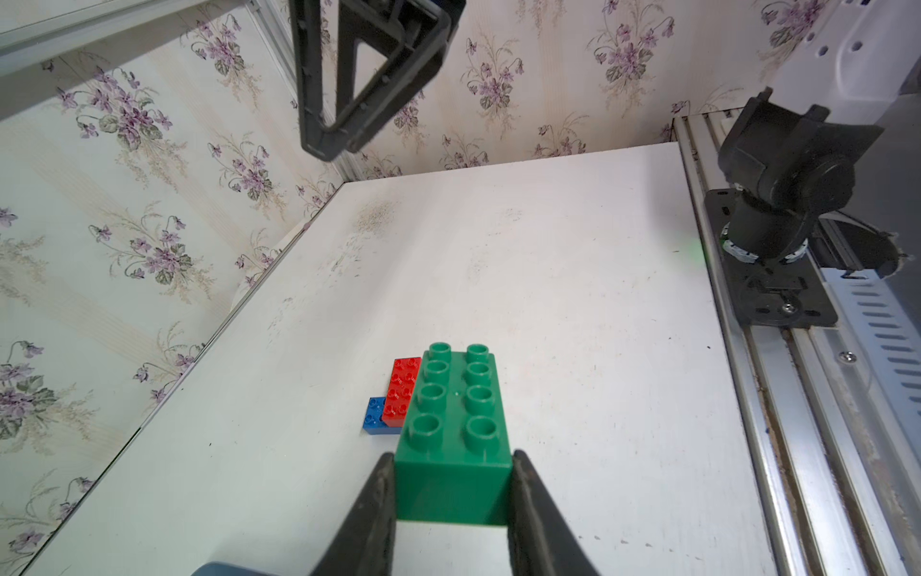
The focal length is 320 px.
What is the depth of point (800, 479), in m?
0.236
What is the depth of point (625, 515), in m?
0.251
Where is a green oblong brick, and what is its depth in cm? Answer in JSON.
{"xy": [453, 424], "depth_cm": 9.8}
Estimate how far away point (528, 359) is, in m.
0.359
